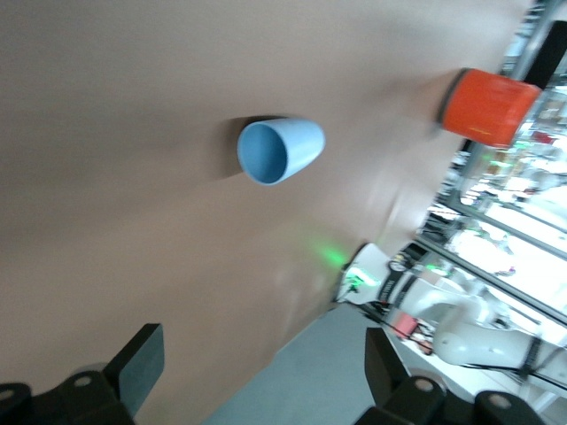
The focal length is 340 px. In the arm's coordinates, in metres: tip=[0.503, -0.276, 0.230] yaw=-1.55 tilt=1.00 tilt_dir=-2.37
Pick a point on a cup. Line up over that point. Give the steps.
Cup: pixel (278, 151)
Where the gripper would land: (65, 164)
Offset right in the image ≈ 0.227 m
Offset up in the image ≈ -0.087 m (as if seen from straight overhead; perspective puts the point's pixel above the landing spot)
Image right, in the arm's axes = (cos(yaw), sin(yaw)) = (cos(-1.55), sin(-1.55)) = (0.021, -1.000)
Image up, in the arm's axes = (-sin(yaw), cos(yaw)) = (1.000, 0.021)
Move = offset right × image right + offset up × image up = 0.227 × (0.021, -1.000) + (-0.087) × (1.000, 0.021) = (-0.082, -0.229) m
New position = tip + move = (0.503, -0.276) + (-0.082, -0.229) = (0.421, -0.505) m
Distance to move = √((-0.082)² + (-0.229)²) = 0.243 m
Lined up before moving (within 0.02 m)? 0.243 ≥ 0.02, so no
